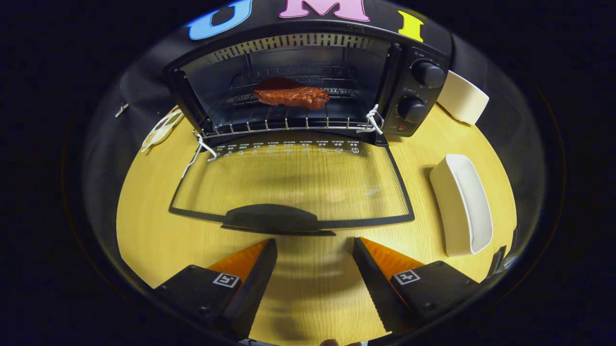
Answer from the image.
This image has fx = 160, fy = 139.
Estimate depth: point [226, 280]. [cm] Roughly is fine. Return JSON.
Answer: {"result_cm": 6}
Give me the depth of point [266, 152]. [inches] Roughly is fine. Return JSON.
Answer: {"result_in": 8}
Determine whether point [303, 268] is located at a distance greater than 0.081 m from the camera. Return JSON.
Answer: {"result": true}
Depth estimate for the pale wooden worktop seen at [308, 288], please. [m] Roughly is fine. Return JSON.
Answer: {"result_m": 0.13}
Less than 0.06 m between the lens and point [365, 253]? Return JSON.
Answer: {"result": false}
